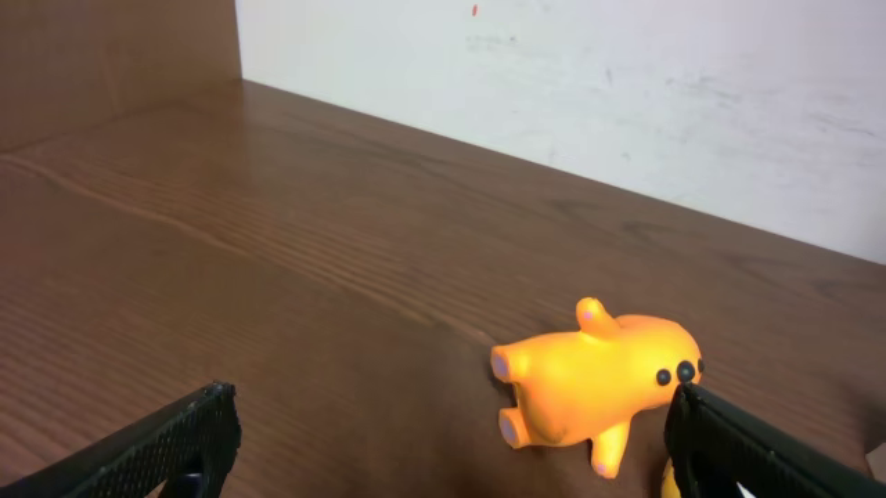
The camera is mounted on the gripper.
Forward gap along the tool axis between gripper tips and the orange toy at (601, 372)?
Close to 12.1 cm.
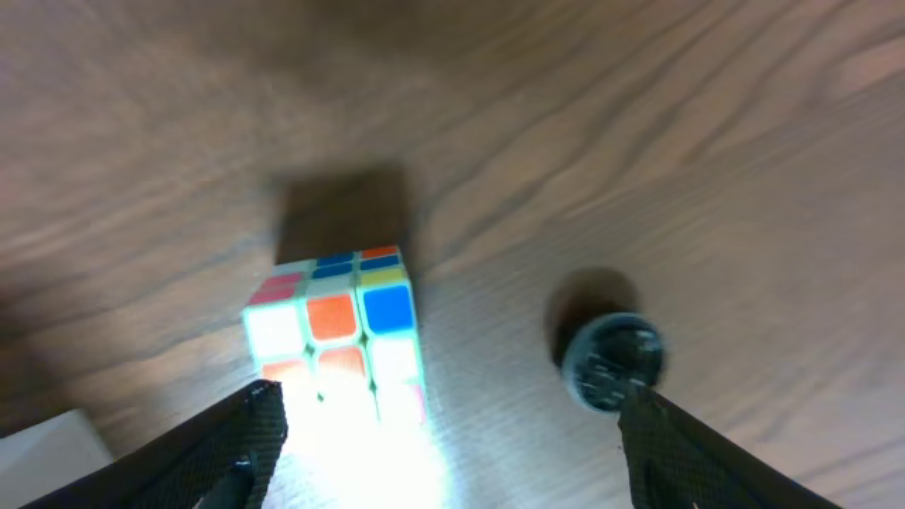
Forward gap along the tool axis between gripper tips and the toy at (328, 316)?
Close to 5.9 cm.
